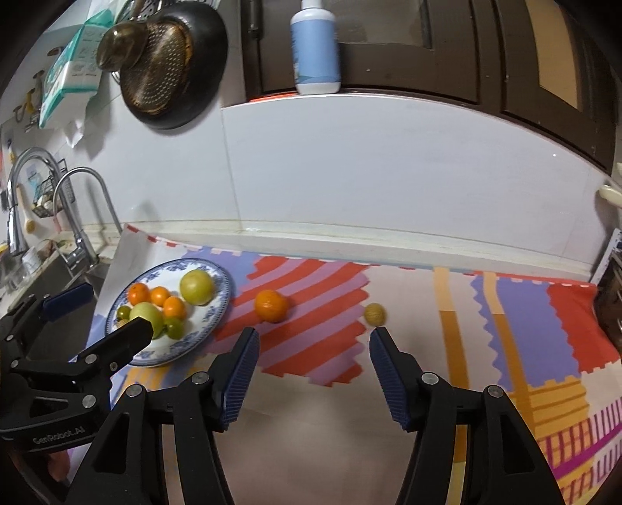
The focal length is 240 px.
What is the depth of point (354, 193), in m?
0.31
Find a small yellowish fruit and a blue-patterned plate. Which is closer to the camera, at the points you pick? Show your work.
Small yellowish fruit: pixel (374, 314), depth ≈ 26.2 cm
Blue-patterned plate: pixel (222, 307), depth ≈ 29.1 cm
Comparison: 26.2 < 29.1
Answer: small yellowish fruit
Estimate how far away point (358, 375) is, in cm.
22.4
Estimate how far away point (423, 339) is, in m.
0.25
